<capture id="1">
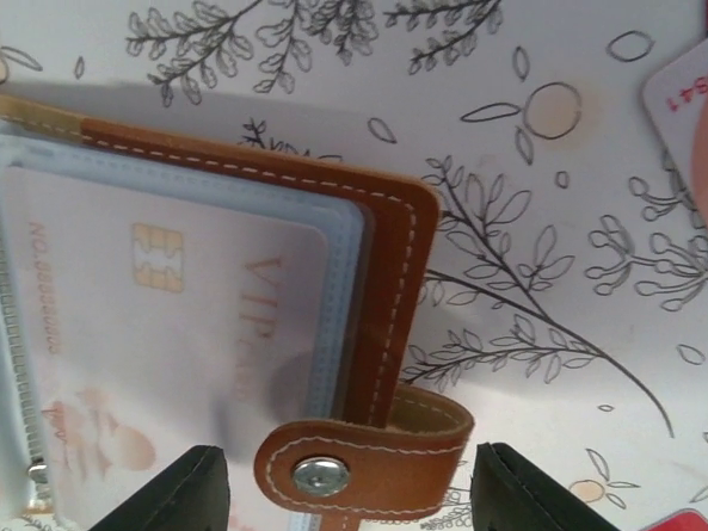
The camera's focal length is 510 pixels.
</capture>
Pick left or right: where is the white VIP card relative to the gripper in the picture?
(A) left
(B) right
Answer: (A)
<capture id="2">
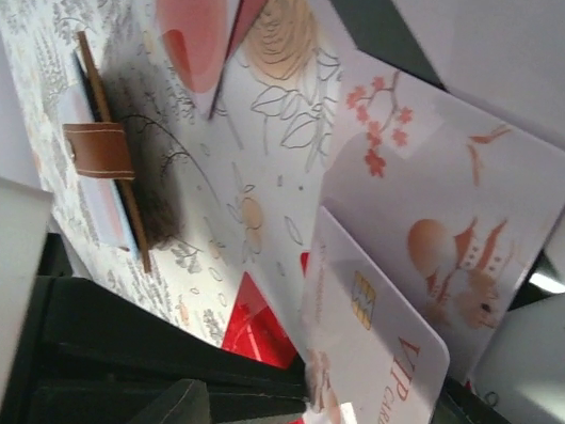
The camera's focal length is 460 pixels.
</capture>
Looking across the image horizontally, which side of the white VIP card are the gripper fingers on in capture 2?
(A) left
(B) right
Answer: (A)
